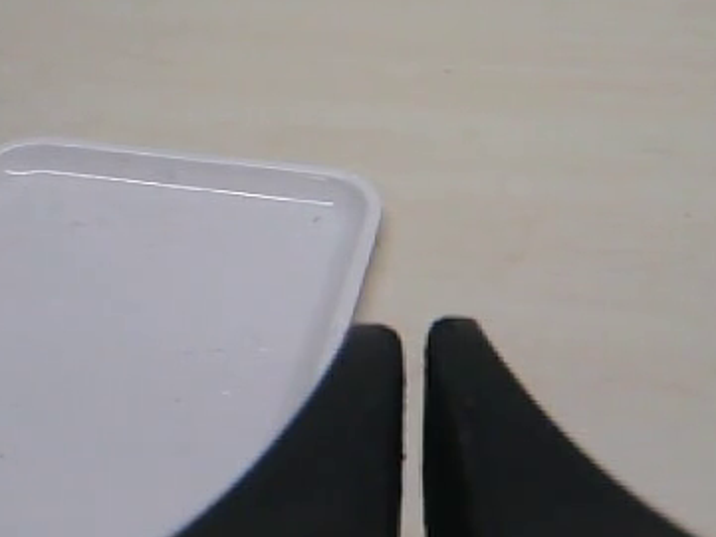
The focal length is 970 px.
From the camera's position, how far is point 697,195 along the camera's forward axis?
0.464 metres

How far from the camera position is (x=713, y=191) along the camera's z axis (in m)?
0.467

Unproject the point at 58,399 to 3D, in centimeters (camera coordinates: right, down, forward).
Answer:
(-11.1, 4.8, 37.2)

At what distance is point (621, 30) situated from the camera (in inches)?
23.36

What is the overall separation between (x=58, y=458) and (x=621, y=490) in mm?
304

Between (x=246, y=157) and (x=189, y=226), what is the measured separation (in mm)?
60

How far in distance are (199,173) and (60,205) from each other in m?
0.065

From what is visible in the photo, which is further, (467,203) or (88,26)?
(88,26)

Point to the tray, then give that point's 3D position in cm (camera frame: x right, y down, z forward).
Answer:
[66, 381], at (-11.0, 4.2, 37.9)

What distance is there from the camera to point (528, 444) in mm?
87

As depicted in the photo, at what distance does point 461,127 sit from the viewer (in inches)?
20.05

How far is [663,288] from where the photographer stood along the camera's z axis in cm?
41.6

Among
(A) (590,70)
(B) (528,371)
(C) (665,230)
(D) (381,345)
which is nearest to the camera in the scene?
(D) (381,345)

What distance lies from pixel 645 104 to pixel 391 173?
0.156m

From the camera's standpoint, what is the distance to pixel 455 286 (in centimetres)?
41.7

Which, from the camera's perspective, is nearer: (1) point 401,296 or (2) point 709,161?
(1) point 401,296

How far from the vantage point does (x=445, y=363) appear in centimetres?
10.3

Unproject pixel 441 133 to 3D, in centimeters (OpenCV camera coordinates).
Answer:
(4.4, -7.0, 50.6)
